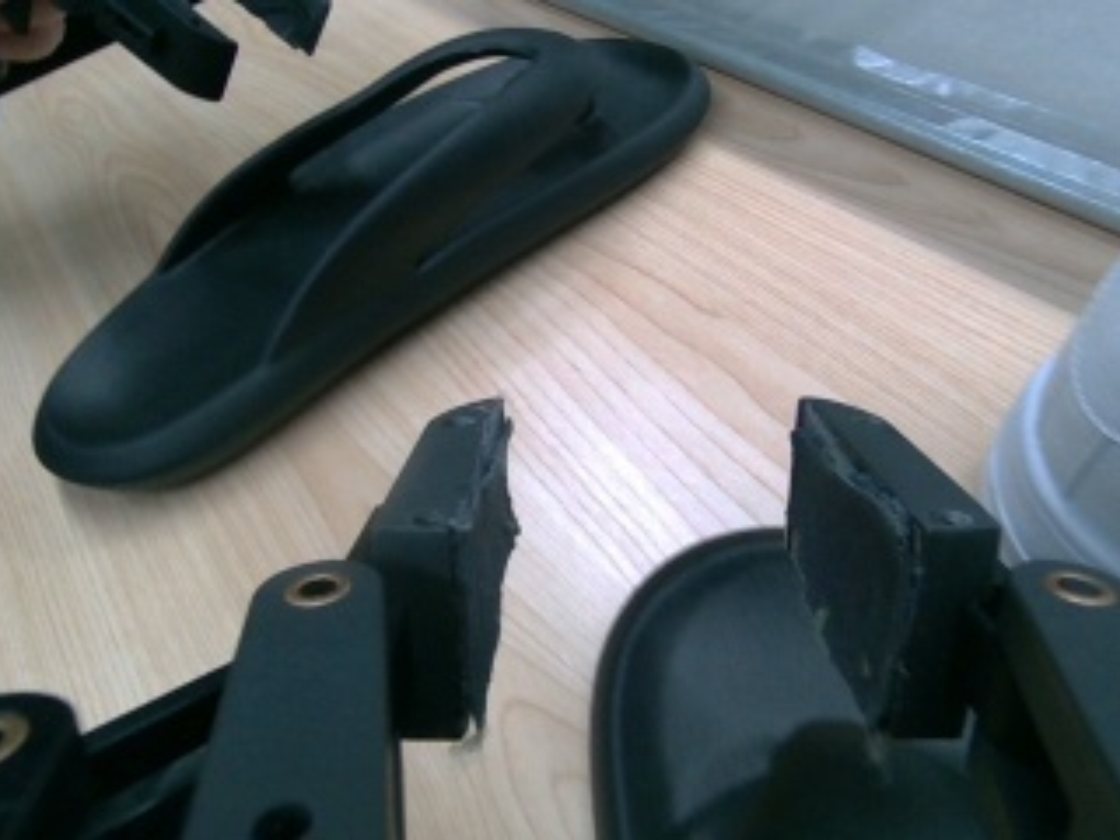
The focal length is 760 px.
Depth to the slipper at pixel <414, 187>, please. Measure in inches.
9.6 inches
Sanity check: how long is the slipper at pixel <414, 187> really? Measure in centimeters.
28.1 centimeters
